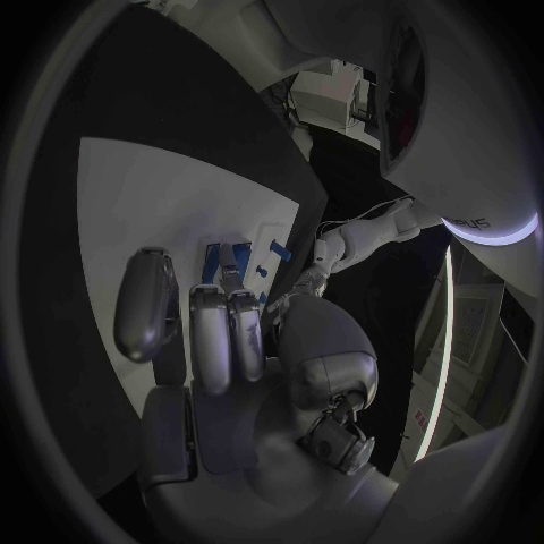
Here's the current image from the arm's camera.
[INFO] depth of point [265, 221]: 10.4 inches
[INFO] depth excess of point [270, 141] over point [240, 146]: 1.4 inches
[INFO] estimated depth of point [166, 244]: 4.8 inches
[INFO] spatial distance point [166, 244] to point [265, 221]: 6.9 inches
